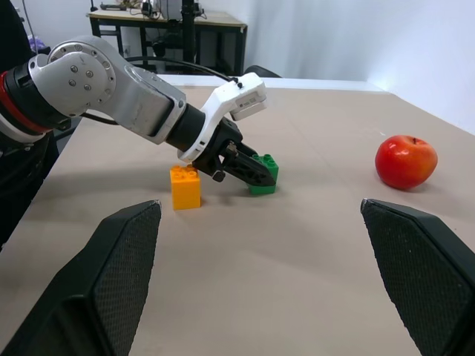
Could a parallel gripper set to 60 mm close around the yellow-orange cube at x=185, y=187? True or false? True
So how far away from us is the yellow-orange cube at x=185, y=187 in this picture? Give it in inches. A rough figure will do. 12 in
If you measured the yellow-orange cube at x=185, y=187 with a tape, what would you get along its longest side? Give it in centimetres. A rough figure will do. 5 cm
